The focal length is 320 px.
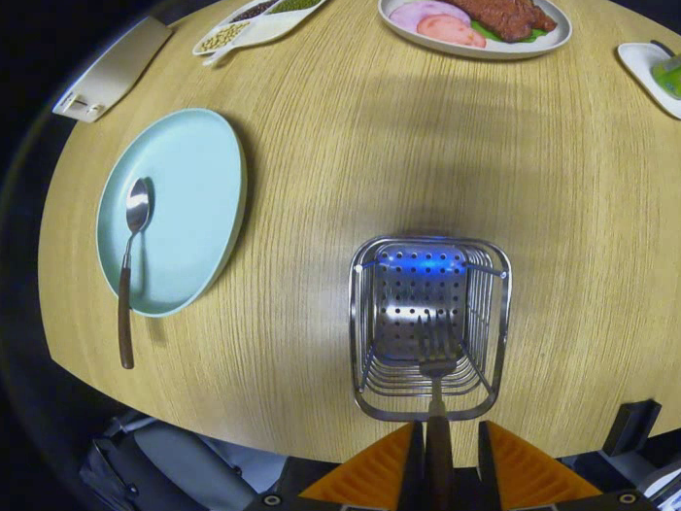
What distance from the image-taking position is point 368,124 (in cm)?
25.4

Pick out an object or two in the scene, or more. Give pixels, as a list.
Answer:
- wire cutlery holder (429,327)
- spoon (138,207)
- blue plate (188,197)
- fork (438,391)

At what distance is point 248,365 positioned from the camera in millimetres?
280

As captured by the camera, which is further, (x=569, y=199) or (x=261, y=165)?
(x=261, y=165)

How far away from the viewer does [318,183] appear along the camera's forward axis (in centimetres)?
26.2

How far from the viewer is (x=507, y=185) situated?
0.229 metres

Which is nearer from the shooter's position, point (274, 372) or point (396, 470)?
point (396, 470)

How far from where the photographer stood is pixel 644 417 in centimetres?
18.1

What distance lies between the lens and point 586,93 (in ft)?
0.690

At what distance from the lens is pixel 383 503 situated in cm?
6.6

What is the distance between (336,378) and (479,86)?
32.7cm

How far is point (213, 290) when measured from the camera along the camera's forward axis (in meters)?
0.283

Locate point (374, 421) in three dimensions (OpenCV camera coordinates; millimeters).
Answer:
(21, 175, 260)

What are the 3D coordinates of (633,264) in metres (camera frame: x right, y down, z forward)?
(0.263, 0.000, 0.201)

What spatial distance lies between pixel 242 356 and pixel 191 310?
0.072m

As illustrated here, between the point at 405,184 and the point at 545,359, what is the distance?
214mm

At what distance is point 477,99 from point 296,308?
259 millimetres
